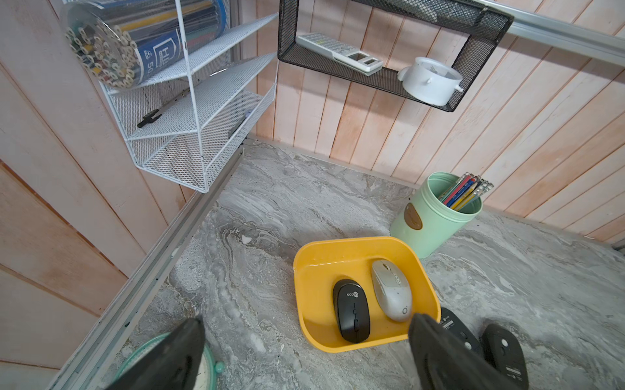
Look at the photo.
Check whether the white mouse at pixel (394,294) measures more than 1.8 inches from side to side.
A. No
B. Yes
B
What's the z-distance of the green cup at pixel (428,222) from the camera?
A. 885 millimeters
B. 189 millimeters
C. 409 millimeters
C
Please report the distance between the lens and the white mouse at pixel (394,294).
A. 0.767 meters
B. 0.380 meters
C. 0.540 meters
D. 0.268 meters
B
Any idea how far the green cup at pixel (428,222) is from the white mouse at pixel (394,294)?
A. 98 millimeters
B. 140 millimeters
B
